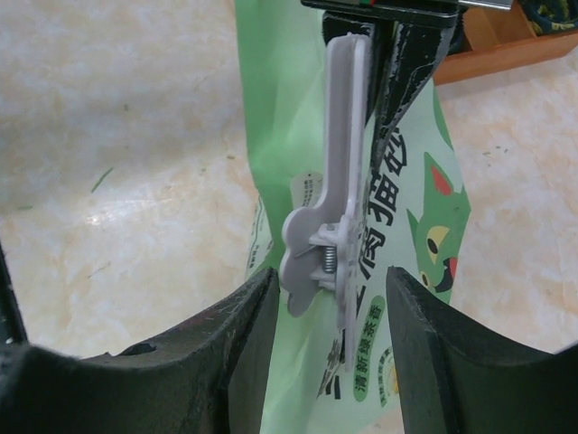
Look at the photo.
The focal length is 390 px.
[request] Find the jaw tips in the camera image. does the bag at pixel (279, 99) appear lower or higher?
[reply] higher
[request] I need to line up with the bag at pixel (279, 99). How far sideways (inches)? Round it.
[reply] 1 in left
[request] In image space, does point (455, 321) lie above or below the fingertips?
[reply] below
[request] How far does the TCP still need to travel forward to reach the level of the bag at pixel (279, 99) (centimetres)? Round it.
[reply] 9 cm
